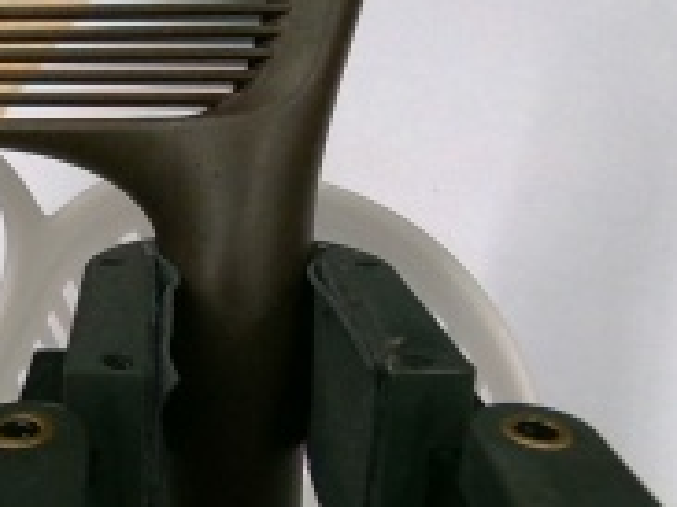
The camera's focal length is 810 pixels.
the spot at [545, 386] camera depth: 22.5 cm
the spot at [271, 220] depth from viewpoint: 9.8 cm
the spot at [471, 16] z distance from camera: 33.0 cm
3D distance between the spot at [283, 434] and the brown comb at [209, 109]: 4.1 cm
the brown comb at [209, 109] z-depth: 9.8 cm
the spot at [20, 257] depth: 13.3 cm
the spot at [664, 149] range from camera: 28.0 cm
